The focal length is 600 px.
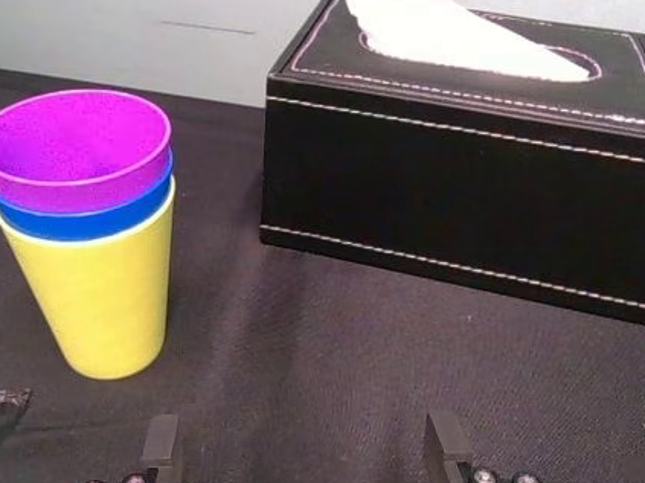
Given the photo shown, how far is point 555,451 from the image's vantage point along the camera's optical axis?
0.24 m

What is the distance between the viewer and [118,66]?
72.9cm

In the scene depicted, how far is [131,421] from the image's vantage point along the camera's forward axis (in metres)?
0.23

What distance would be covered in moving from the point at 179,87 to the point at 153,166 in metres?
0.58

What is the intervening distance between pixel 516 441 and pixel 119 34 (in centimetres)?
64.9

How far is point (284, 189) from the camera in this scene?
0.974 ft

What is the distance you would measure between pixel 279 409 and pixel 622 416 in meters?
0.14

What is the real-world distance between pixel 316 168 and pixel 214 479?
145 mm

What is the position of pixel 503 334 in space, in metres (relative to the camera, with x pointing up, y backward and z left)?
(-0.043, -0.286, -0.083)

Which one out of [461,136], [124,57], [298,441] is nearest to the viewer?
[298,441]

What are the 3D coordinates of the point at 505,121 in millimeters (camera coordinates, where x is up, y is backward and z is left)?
(49, -251, -73)

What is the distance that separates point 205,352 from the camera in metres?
0.26

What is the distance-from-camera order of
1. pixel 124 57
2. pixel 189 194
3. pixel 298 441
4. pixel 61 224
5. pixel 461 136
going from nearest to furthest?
pixel 61 224 < pixel 298 441 < pixel 461 136 < pixel 189 194 < pixel 124 57

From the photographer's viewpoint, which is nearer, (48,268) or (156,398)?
(48,268)

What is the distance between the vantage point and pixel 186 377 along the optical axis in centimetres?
24.9

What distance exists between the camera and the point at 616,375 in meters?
0.27

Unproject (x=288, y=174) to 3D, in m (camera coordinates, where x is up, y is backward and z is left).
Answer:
(0.032, -0.290, 0.017)

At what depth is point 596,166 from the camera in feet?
0.83

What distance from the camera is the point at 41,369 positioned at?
243 millimetres

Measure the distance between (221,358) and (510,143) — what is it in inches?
5.96

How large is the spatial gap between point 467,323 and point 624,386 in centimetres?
6.9

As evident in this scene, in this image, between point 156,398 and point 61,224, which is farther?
point 156,398

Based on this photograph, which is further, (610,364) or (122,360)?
(610,364)
